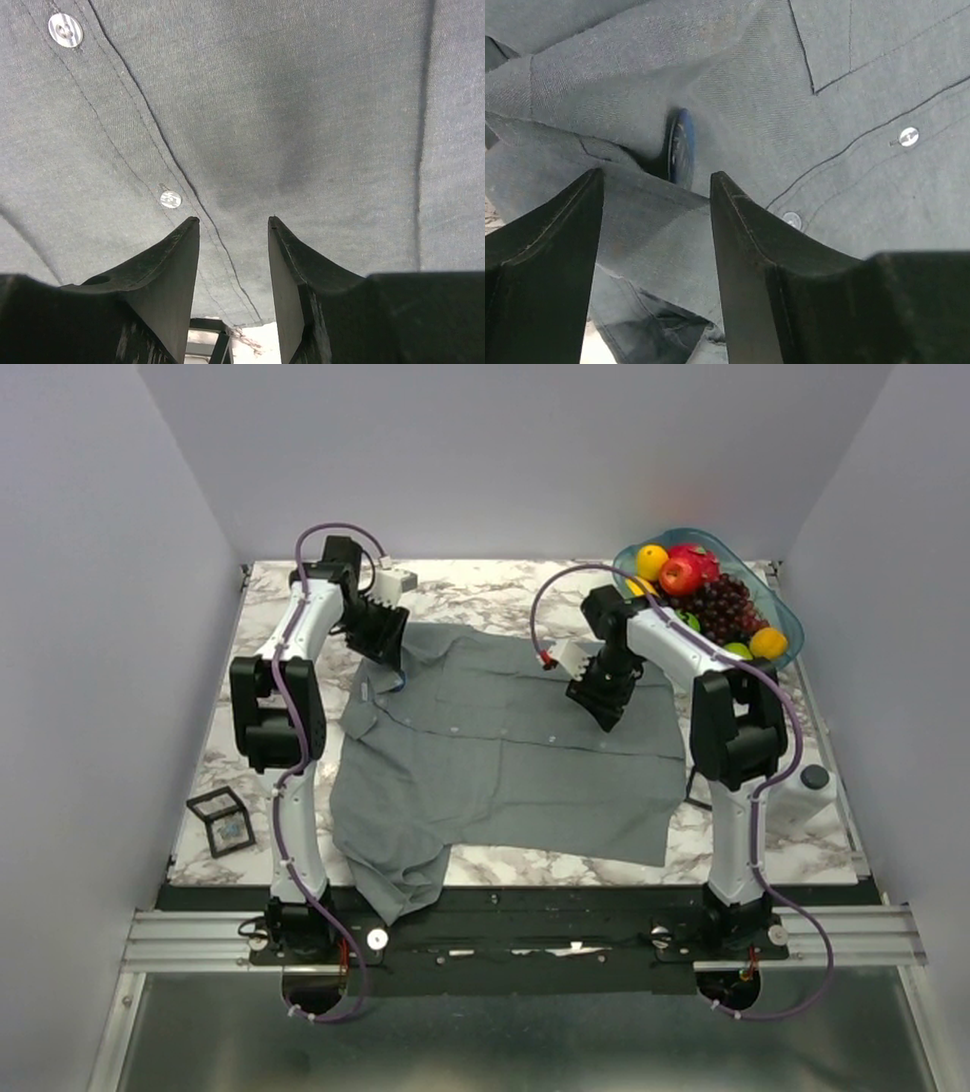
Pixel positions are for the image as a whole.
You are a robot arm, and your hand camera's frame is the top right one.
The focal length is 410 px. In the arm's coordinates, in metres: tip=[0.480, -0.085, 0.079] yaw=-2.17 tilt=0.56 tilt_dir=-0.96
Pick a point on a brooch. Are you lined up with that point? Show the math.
Brooch: pixel (679, 146)
Spot straight below the gripper: (647, 158)
Gap right in the image ~ 0.014 m
Gap up in the image ~ 0.003 m
Image right, in the arm's axes = (cos(yaw), sin(yaw)) = (cos(-2.17), sin(-2.17)) = (-0.564, -0.826)
Image up, in the arm's axes = (-sin(yaw), cos(yaw)) = (0.826, -0.564)
Move = gap right * image right + gap up * image up = 0.014 * (-0.564, -0.826) + 0.003 * (0.826, -0.564) = (-0.005, -0.013) m
Target = tip + move = (0.480, -0.085) + (-0.005, -0.013) = (0.475, -0.098) m
Distance to move = sqrt((-0.005)**2 + (-0.013)**2) = 0.014 m
Lined up (within 0.02 m)? 0.014 < 0.02, so yes
